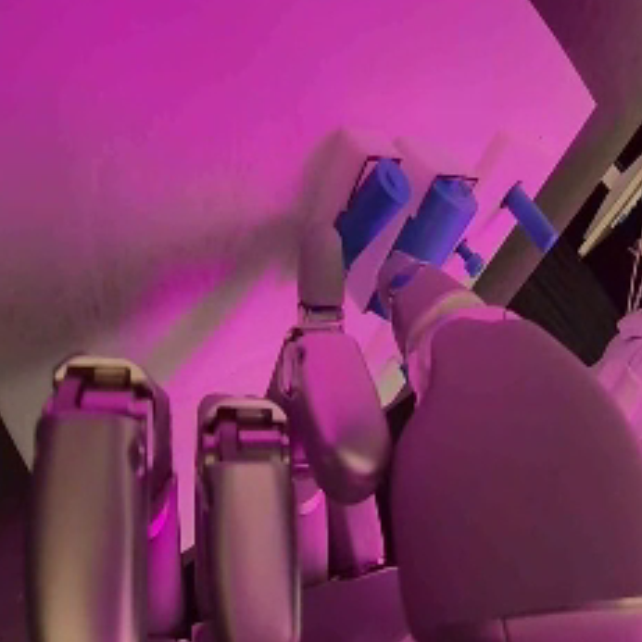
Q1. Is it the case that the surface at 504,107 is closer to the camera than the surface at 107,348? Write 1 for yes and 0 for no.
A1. 0

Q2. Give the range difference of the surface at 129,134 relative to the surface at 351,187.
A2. roughly -0.045 m

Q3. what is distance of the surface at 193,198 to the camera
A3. roughly 0.104 m

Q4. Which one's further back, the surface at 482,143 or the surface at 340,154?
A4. the surface at 482,143

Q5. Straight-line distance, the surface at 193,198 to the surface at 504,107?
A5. roughly 0.157 m

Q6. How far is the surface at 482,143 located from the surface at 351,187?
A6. roughly 0.098 m

